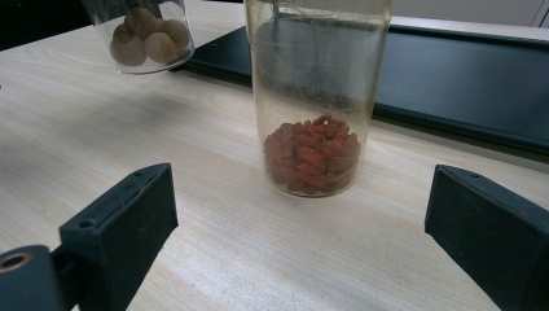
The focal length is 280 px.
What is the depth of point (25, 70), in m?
0.34
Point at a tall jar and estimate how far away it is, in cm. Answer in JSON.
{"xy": [317, 38], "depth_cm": 11.3}
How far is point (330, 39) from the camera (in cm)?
11.4
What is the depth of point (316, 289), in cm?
12.4
